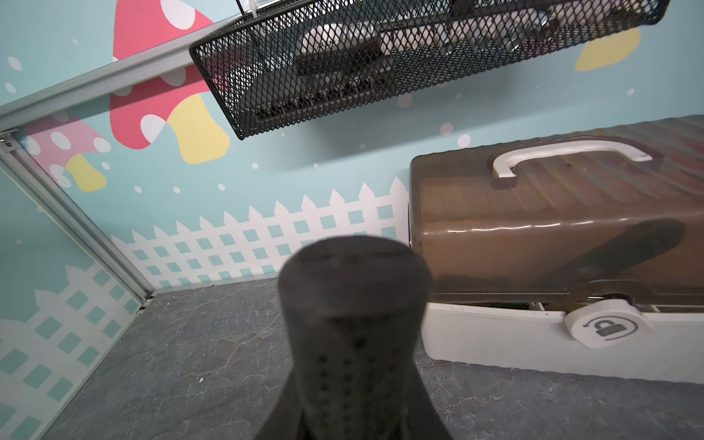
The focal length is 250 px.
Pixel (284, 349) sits 16.4 in from the camera.
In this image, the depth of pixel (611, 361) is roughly 10.4 in.
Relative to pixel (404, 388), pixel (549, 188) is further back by 6.8 in.
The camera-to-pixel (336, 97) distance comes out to 9.0 in.
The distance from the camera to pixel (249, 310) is 19.7 in.
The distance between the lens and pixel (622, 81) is 13.9 in.
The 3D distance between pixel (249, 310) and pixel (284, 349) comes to 5.1 in.
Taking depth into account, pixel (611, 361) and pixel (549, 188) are 7.8 in apart.
